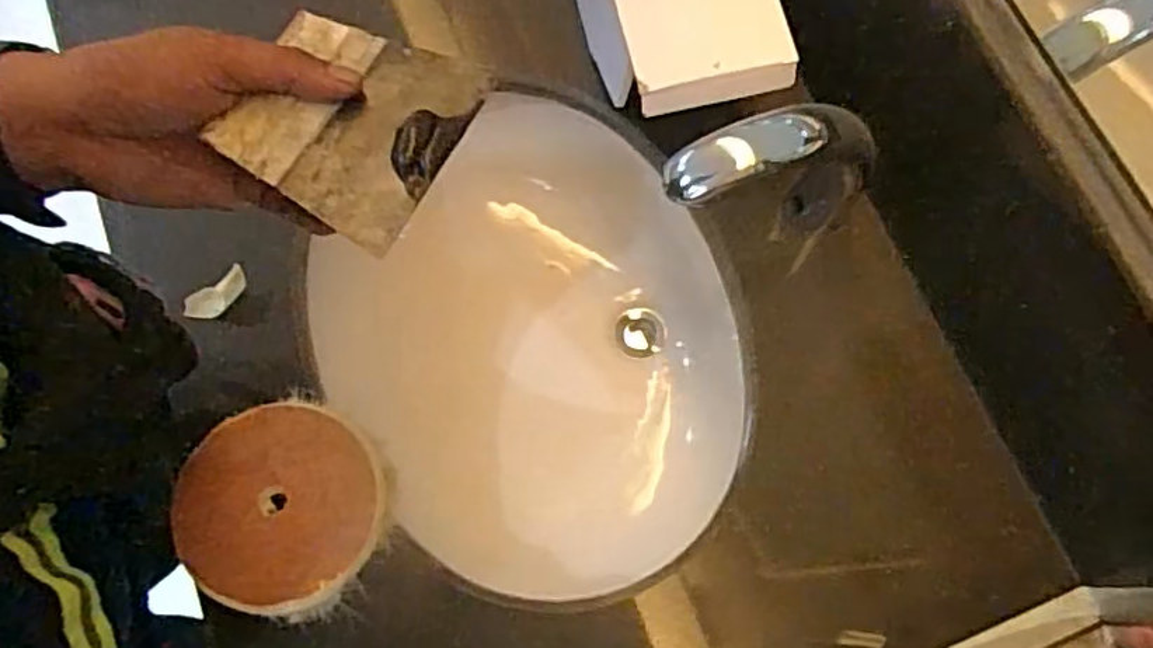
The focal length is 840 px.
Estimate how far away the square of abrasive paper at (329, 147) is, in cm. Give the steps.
Edge pixels: (276, 38), (453, 150)
Real size ~ 9.4 cm
Apparent size = sqrt((453 - 276)**2 + (150 - 38)**2) = 209 px
Depth = focal length * real size / apparent size = 840 * 9.4 / 209 = 37.8 cm
